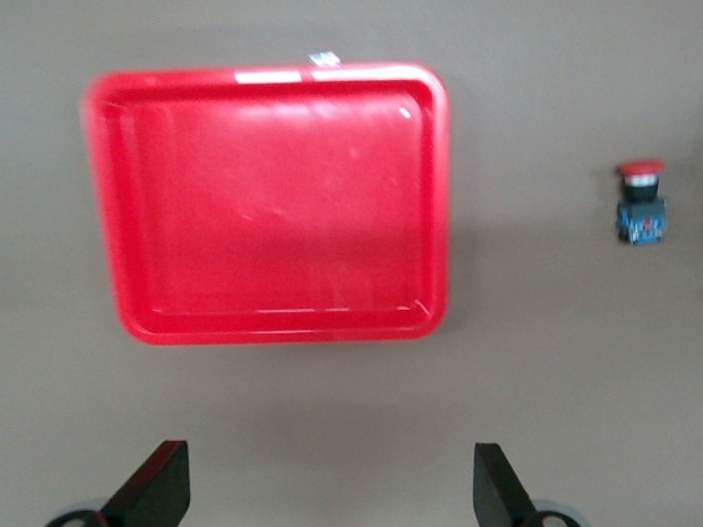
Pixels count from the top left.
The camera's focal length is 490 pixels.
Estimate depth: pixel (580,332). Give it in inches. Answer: 20 in
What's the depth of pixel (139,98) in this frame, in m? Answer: 0.46 m
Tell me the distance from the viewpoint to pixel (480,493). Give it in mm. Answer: 141 mm
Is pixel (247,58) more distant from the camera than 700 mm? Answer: No
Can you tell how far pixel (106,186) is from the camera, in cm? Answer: 46 cm
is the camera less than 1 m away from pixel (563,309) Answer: Yes
